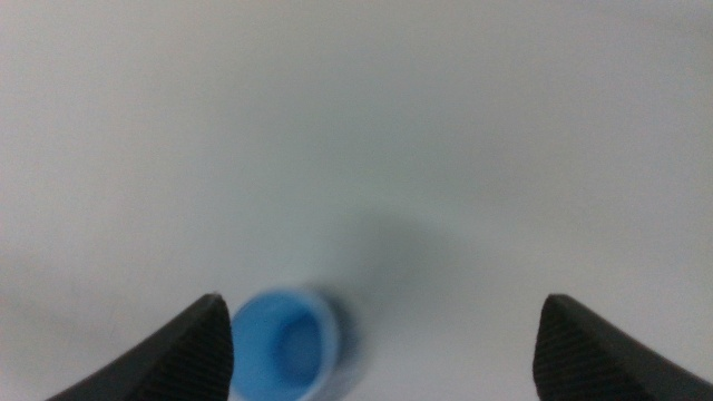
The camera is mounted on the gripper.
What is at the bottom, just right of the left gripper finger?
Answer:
It is a blurry, round blue object that looks like a cup.
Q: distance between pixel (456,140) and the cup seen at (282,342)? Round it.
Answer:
~0.20 m
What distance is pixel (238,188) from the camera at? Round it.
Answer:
About 0.42 m.
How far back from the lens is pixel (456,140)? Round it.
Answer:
Estimated at 0.40 m.
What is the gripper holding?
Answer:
nothing
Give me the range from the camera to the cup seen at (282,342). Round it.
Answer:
Somewhere near 0.35 m.
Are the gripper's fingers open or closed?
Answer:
open
